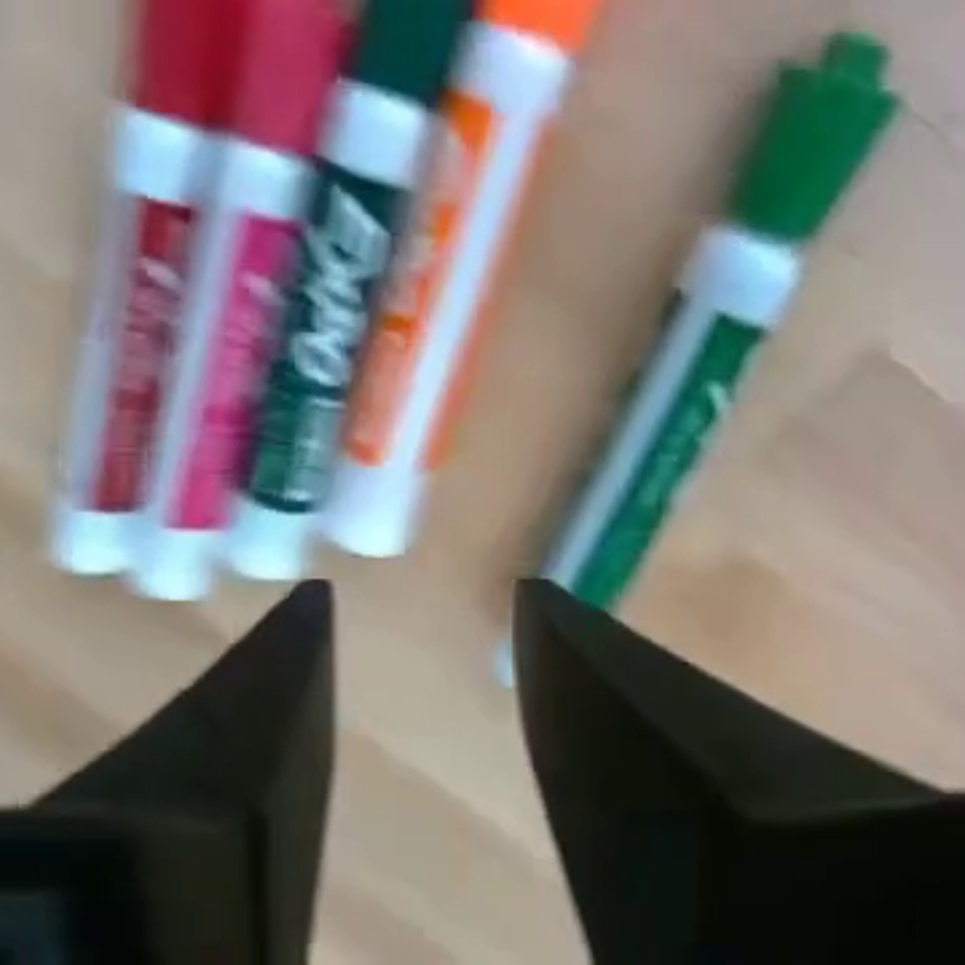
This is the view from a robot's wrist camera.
Question: How far must I push the gripper forward so the fingertips line up with the pink marker at (250, 213)? I need it in centimetres. Answer in a sentence.
Answer: Ignoring sideways offset, the pink marker at (250, 213) is ahead of the fingertips along the tool axis by 5.5 cm.

Question: In the direction the gripper is pointing, how far off is the green-capped white marker at (834, 105)? I need it in centimetres. Answer in a sentence.
Answer: Moving straight along its axis, the tool tip reaches the level of the green-capped white marker at (834, 105) after 4.5 cm.

Question: Vertically, in the tool's frame, how far is it from the tool tip's line to the pink marker at (250, 213)? I need it in centimetres. Answer in a sentence.
Answer: Aligning the fingers with the pink marker at (250, 213), as seen in the wrist camera, takes a vertical move of 4.6 cm up.

Question: teleop check: sideways distance from claw to the pink marker at (250, 213)? I need it in centimetres. Answer in a sentence.
Answer: The side offset from the fingertips to the pink marker at (250, 213) works out to 2.8 cm to the left.

